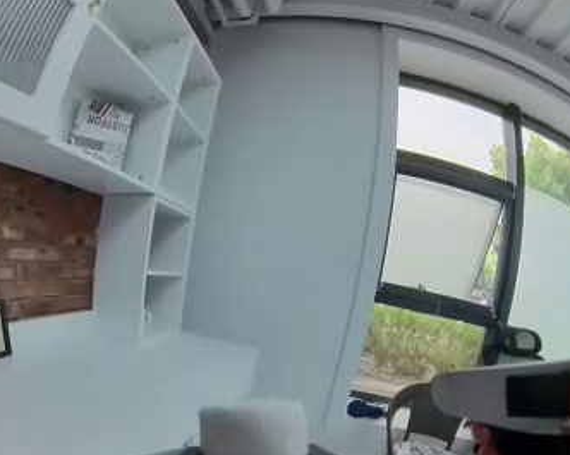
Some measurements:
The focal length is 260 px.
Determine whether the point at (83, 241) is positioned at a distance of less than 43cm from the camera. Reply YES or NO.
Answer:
NO.
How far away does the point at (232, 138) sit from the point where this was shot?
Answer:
139.7cm.
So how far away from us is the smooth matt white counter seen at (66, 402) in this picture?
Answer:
30.2cm.
